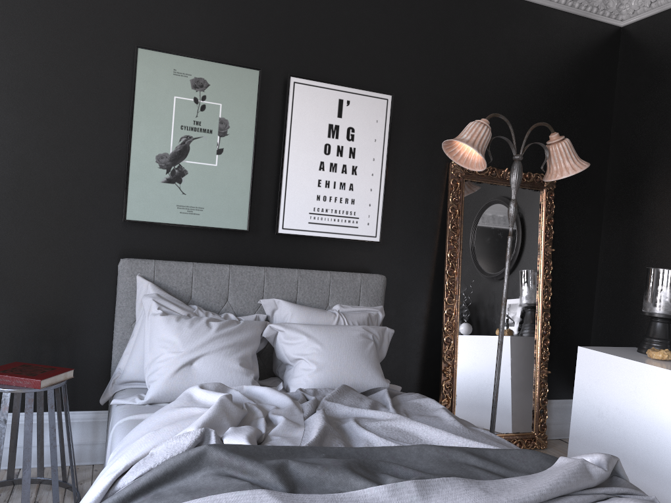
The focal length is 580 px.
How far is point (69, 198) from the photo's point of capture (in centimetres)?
353

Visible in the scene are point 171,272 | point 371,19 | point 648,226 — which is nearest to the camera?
point 171,272

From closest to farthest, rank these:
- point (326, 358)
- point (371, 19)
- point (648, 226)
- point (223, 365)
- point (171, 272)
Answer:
point (223, 365) → point (326, 358) → point (171, 272) → point (371, 19) → point (648, 226)

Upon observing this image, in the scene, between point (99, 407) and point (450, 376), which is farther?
point (450, 376)

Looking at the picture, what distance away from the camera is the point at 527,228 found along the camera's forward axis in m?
4.66

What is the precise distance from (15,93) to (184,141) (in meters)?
0.97

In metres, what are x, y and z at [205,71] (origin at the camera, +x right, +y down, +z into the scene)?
(-0.82, -1.14, 3.74)

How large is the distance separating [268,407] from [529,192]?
299 centimetres

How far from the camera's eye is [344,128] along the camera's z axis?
409cm

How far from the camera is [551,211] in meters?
4.73

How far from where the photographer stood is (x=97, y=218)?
11.8 feet

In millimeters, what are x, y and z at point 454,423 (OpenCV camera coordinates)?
(555, 802, 2704)

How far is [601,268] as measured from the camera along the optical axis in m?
4.99

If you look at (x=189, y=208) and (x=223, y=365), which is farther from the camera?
(x=189, y=208)

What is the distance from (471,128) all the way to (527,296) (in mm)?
1632

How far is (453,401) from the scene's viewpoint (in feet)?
14.2

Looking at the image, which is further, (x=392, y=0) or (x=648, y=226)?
(x=648, y=226)

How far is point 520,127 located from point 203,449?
3.77 metres

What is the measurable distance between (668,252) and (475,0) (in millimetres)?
2405

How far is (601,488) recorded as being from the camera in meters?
2.06

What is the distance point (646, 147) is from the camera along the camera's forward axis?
4662 mm

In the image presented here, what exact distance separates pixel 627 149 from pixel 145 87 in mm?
3788

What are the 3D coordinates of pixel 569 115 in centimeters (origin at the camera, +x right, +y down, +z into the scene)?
(193, -112, 484)
